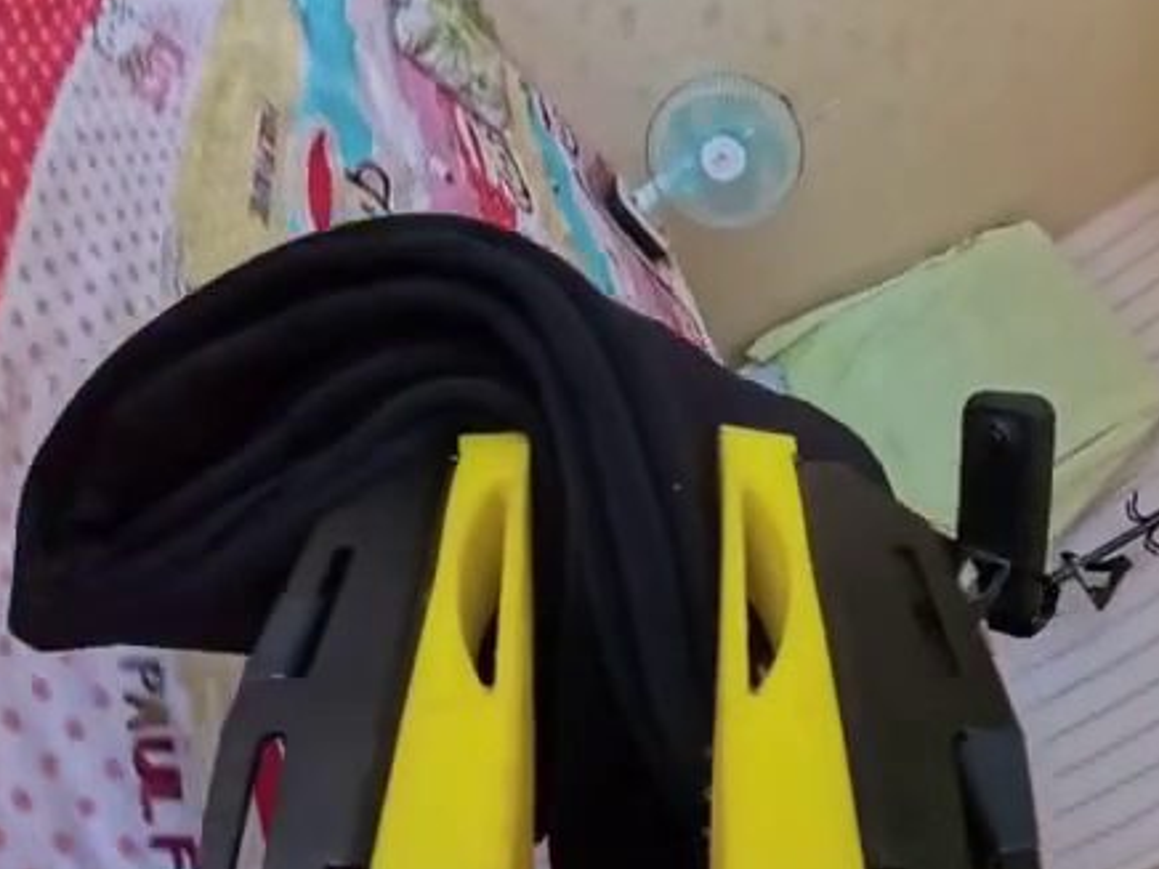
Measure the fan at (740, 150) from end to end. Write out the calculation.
True span ≈ 33.9 cm
Endpoints: (646, 147), (800, 153)
Apparent span = √((800 - 646)² + (153 - 147)²) = 154 px
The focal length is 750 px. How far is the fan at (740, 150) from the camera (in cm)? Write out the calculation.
Distance from the camera = focal length × true span / apparent span = 750 × 33.9 / 154 = 165.1 cm
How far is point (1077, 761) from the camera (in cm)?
205.0
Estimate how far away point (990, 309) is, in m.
2.283
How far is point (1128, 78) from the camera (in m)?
1.968
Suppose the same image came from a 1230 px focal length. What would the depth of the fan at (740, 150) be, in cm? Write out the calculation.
Distance from the camera = focal length × true span / apparent span = 1230 × 33.9 / 154 = 270.8 cm
